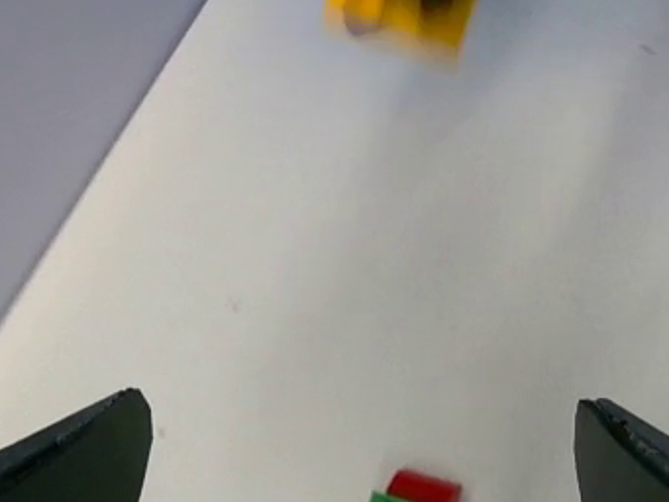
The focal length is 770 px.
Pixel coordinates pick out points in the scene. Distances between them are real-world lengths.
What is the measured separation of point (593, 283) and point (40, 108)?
1.120ft

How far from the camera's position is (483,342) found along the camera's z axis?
39.6 centimetres

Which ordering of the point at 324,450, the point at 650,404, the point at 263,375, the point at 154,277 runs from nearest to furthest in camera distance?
the point at 650,404 < the point at 324,450 < the point at 263,375 < the point at 154,277

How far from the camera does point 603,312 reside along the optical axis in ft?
1.252

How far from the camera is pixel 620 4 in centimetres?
45.2

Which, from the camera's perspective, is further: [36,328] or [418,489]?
[36,328]

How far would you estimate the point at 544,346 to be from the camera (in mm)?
384

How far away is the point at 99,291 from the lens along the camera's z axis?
0.491 meters

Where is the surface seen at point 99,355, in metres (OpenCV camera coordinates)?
(-0.142, 0.064, 0.471)

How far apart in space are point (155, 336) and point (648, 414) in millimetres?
280

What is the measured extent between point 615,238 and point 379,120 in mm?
160

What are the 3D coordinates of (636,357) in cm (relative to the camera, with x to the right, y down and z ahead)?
(14.9, 5.3, 36.7)

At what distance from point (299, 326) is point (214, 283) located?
0.064 metres

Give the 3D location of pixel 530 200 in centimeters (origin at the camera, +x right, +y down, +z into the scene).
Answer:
(10.8, -2.7, 42.0)

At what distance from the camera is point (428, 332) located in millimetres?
408

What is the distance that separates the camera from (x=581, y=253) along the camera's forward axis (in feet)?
1.305

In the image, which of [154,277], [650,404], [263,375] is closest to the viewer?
[650,404]

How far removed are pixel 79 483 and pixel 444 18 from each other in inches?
4.38

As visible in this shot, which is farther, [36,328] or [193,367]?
[36,328]

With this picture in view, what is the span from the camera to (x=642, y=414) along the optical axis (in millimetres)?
355

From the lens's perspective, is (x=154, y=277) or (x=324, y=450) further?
(x=154, y=277)

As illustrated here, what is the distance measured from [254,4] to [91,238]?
0.194m

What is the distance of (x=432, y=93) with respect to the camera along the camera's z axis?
1.541 ft
